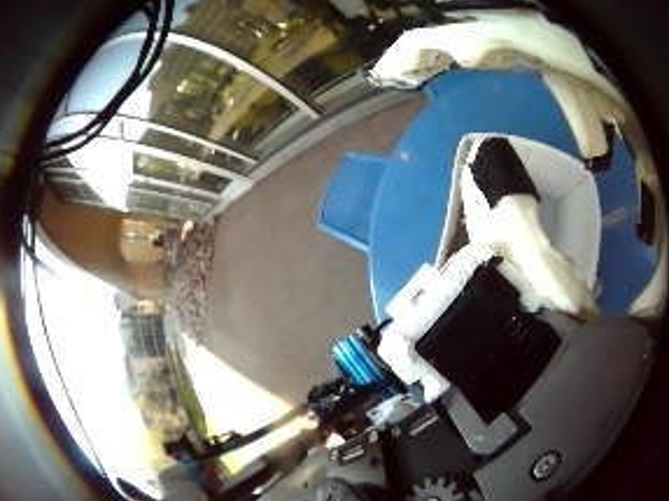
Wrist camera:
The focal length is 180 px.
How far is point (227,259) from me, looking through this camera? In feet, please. 9.6 feet
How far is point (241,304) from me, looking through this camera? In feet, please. 8.1 feet
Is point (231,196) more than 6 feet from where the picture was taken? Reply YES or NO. YES
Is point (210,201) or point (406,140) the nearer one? point (406,140)
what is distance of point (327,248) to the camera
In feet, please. 5.1 feet
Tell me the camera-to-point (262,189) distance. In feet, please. 7.7 feet
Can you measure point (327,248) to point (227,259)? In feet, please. 7.6 feet
